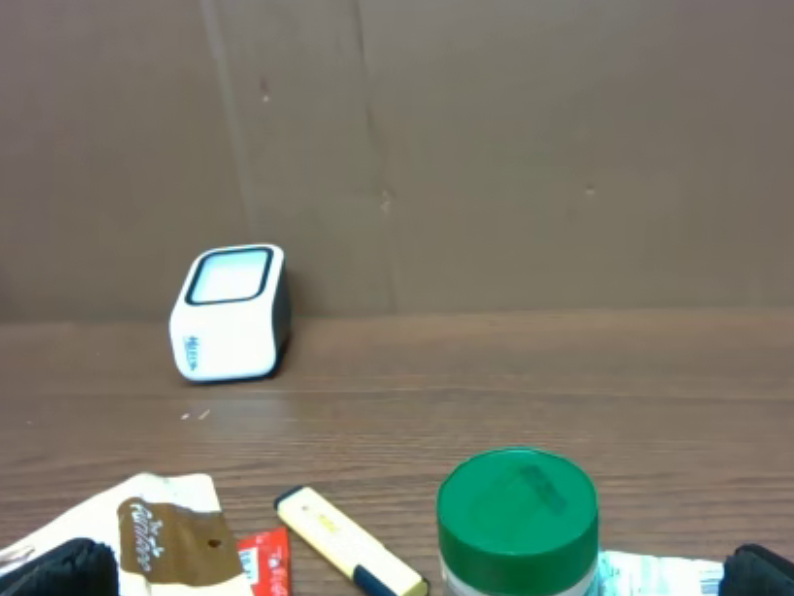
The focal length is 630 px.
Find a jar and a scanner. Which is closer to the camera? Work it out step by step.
Jar: at (519, 569), depth ≈ 22.7 cm
Scanner: at (230, 311), depth ≈ 53.2 cm
Comparison: 22.7 < 53.2
Closer to the camera: jar
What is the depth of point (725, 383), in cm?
47.0
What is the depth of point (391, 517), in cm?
37.5
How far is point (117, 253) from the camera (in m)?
0.697
